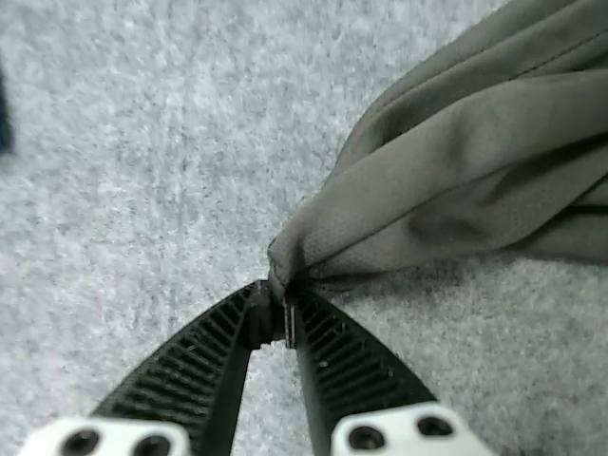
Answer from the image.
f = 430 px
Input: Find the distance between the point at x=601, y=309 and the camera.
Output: approximately 12.9 cm
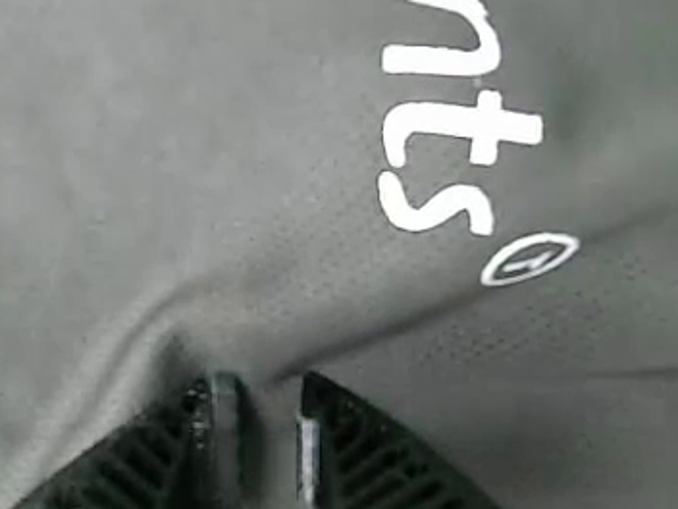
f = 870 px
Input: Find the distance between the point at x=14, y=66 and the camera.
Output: approximately 12.6 cm
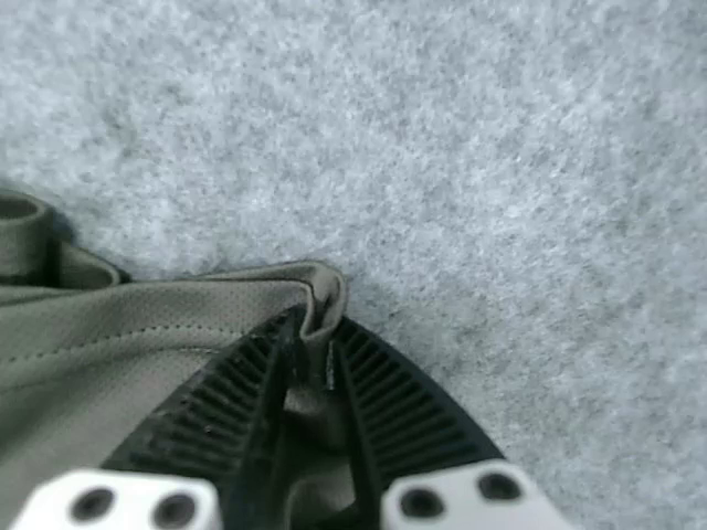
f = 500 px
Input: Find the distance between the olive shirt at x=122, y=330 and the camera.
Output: approximately 11.9 cm
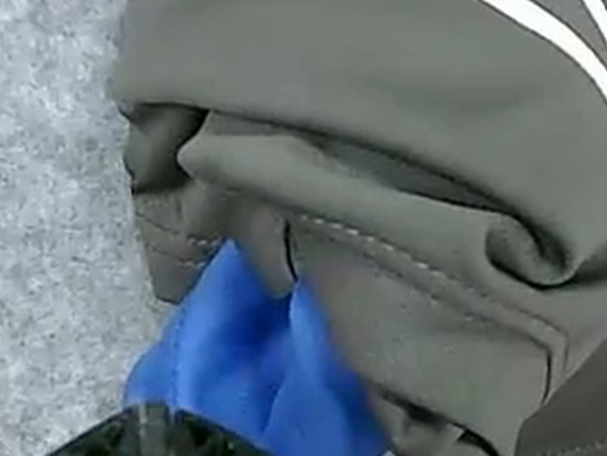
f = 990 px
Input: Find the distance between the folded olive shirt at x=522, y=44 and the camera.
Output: approximately 18.2 cm
